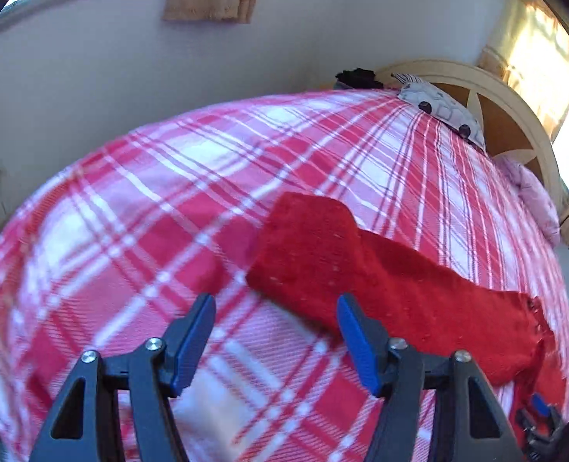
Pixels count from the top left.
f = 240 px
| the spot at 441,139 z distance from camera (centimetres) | 64.2 |
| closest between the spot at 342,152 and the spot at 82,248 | spot at 82,248 |
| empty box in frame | false |
